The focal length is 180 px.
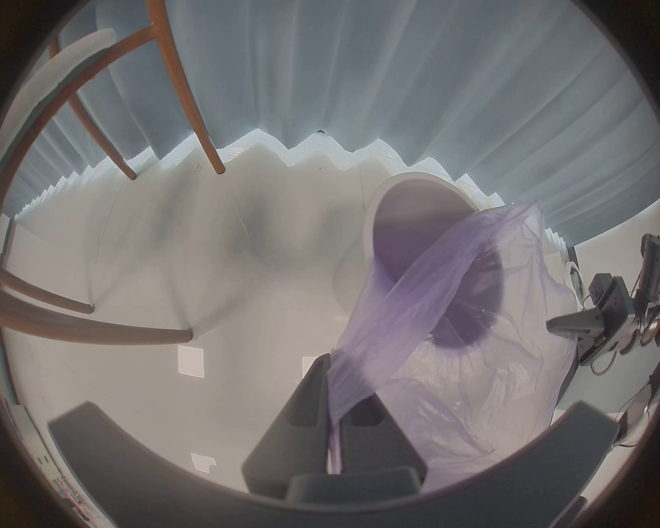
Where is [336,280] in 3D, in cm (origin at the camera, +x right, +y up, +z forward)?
(1.1, -3.5, 39.4)

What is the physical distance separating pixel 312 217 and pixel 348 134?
0.256 meters

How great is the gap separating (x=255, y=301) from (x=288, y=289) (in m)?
0.075

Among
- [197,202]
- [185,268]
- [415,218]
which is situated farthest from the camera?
[197,202]

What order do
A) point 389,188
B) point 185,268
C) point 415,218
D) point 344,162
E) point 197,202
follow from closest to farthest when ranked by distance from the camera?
point 389,188
point 415,218
point 185,268
point 197,202
point 344,162

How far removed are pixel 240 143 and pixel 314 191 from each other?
302 millimetres

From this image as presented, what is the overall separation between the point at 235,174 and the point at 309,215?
24.6 cm

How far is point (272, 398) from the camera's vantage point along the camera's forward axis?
30.8 centimetres

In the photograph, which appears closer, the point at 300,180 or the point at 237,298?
the point at 237,298

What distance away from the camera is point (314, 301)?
14.88 inches

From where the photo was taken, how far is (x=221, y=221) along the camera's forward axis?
1.262 feet

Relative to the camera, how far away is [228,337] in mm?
325

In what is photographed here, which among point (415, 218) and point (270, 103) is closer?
point (415, 218)

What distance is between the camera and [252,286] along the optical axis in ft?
1.188

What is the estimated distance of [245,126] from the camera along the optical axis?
15.97 inches

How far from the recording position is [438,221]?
26.4 cm

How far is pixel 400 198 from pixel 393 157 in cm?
44.9

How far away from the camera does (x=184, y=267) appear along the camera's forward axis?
339mm

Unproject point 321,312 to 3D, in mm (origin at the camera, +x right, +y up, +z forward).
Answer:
(-20, -102, 375)

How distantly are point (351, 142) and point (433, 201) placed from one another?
1.068 ft

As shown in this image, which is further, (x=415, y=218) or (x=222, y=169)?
(x=222, y=169)

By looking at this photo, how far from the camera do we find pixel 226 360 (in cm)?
31.1

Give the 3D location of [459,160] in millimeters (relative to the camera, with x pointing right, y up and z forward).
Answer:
(450, 363, 485)
